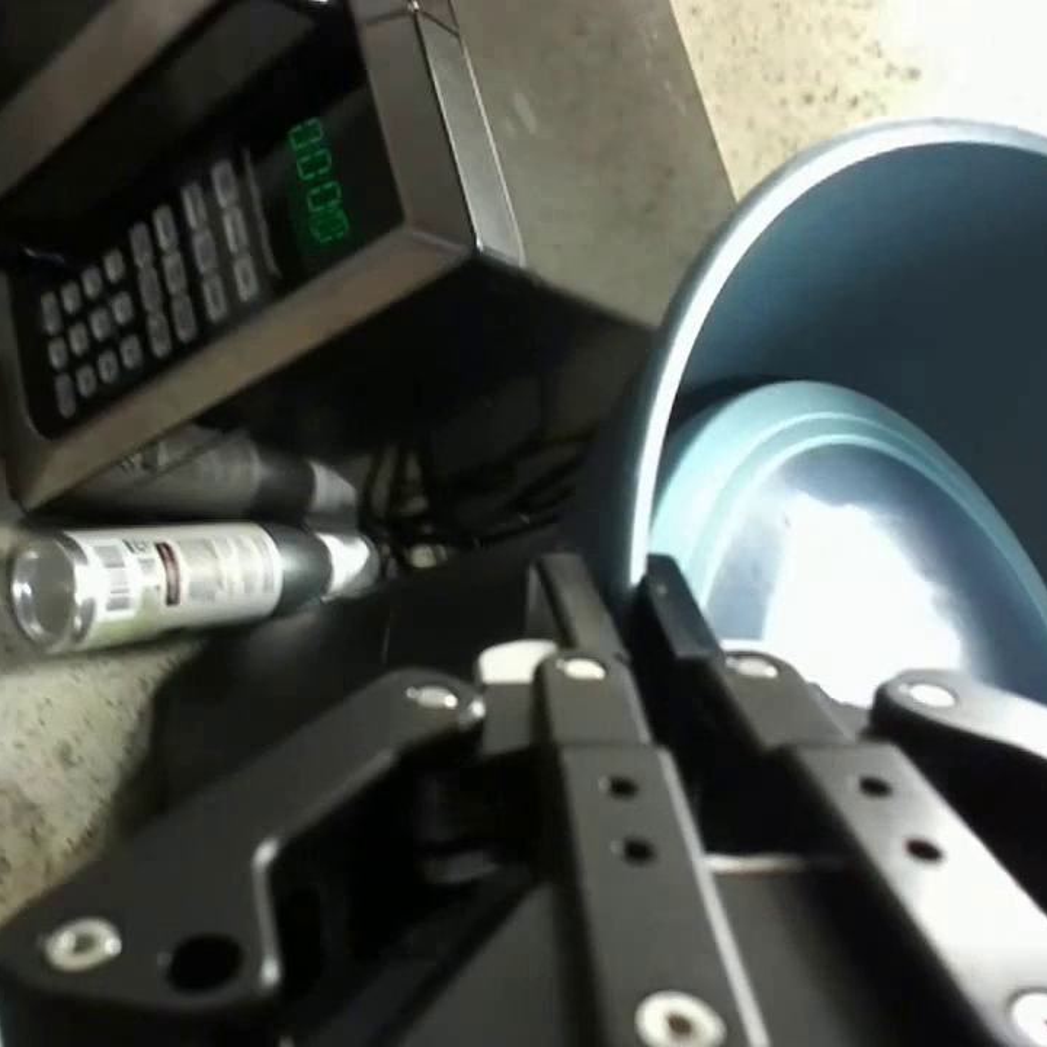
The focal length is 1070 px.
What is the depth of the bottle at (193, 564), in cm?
50.9
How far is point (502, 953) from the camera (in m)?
0.087
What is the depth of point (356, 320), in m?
0.359
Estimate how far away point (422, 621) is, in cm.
43.6
